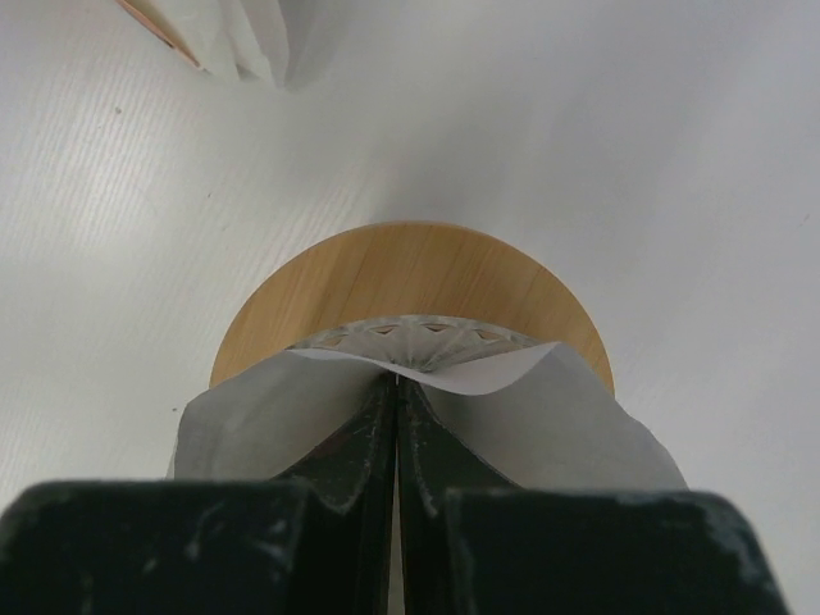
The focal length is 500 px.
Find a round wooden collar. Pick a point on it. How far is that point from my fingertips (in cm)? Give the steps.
Where the fingertips would meet: pixel (397, 380), depth ≈ 14.9 cm
Round wooden collar: pixel (397, 268), depth ≈ 13.6 cm
Ahead = object depth − fingertip depth = 13.6 − 14.9 = -1.3 cm
Right of the fingertips ≈ 0.0 cm
Down from the fingertips ≈ -3.2 cm
Total distance = √(ahead² + right² + down²) = √((-1.3)² + 0.0² + (-3.2)²) = 3.5 cm
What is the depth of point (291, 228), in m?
0.274
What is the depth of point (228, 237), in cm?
27.4
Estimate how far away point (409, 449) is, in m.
0.088
